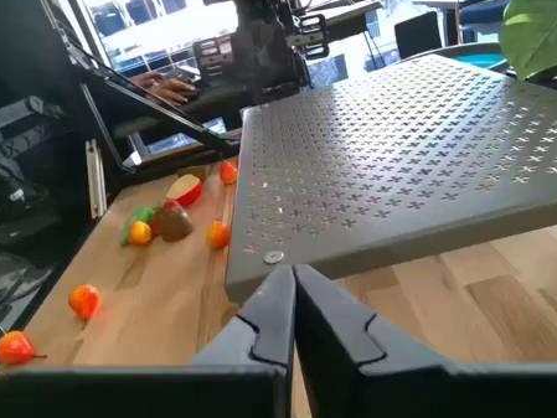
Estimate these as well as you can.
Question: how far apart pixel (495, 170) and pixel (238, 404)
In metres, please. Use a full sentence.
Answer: The segment joining pixel (495, 170) and pixel (238, 404) has a length of 0.202m.

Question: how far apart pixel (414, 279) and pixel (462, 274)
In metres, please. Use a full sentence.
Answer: The segment joining pixel (414, 279) and pixel (462, 274) has a length of 0.037m.

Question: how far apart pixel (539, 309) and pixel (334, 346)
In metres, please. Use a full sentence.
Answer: The segment joining pixel (539, 309) and pixel (334, 346) has a length of 0.286m.

